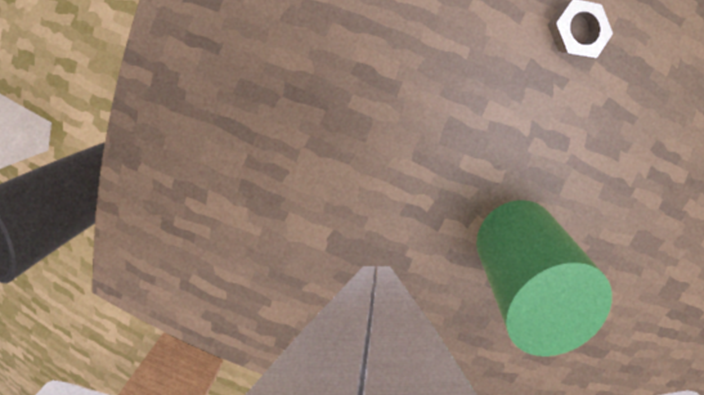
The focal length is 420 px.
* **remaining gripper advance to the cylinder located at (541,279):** 23 mm.
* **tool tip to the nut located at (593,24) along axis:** 102 mm.
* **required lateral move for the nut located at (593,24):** Right.
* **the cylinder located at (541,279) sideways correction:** Right 74 mm.
